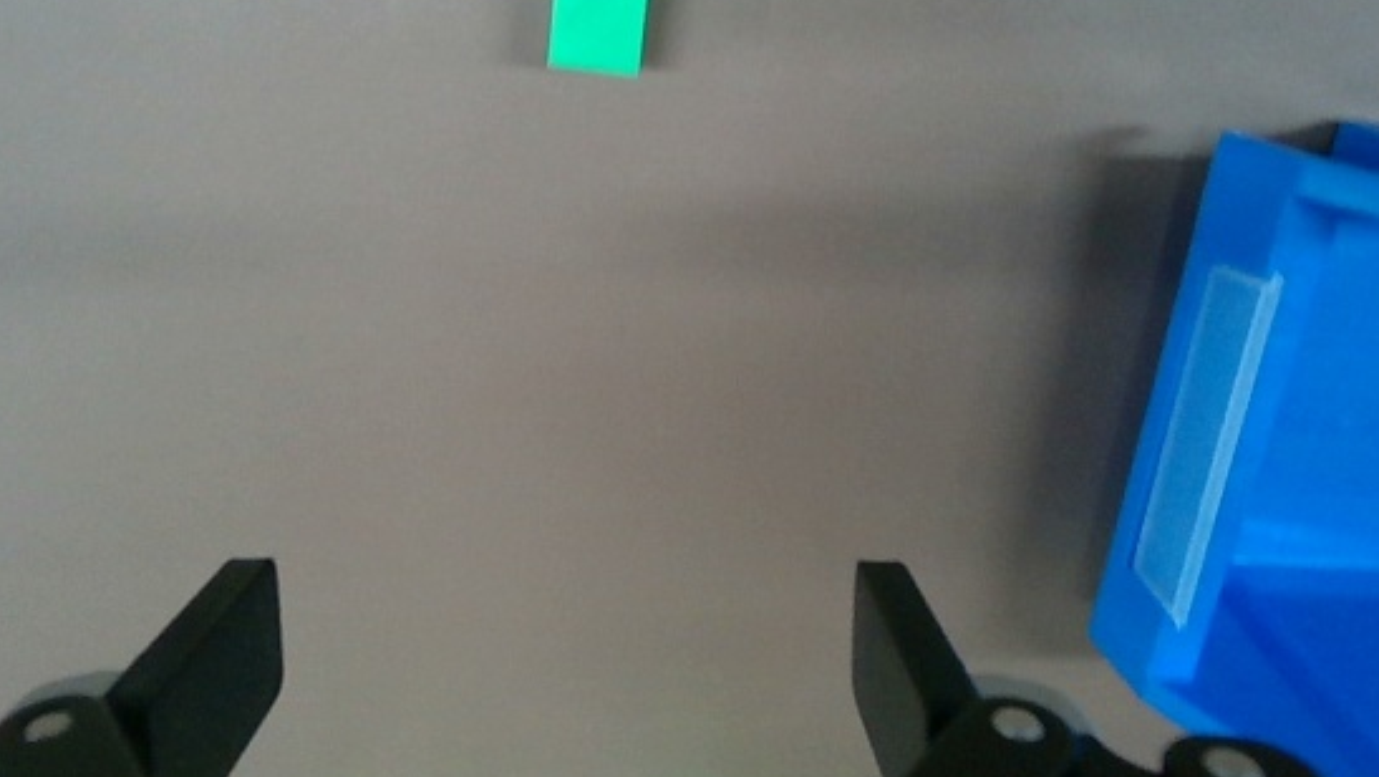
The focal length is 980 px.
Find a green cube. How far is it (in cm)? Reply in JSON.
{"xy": [598, 11], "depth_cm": 36.6}
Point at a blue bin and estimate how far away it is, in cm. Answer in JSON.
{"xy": [1264, 596], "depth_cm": 46.5}
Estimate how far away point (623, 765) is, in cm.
53.8
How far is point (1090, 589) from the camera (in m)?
0.489
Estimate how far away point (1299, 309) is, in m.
0.355
